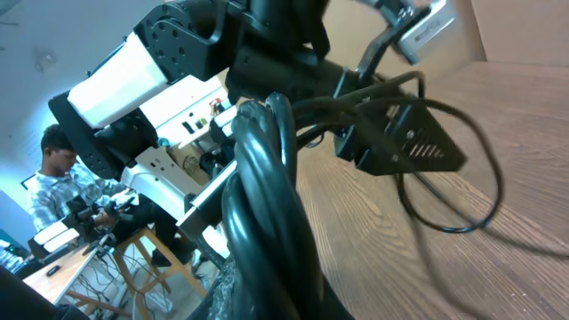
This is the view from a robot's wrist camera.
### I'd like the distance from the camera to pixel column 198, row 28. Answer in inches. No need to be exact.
The camera is 9 in from pixel column 198, row 28.

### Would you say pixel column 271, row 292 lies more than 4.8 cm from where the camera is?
Yes.

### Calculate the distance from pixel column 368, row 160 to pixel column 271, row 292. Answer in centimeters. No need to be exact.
I get 17 cm.

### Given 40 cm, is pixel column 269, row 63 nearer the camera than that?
Yes.

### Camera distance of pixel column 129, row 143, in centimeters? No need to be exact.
Looks like 39 cm.

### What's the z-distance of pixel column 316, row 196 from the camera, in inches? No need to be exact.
Roughly 30 in.

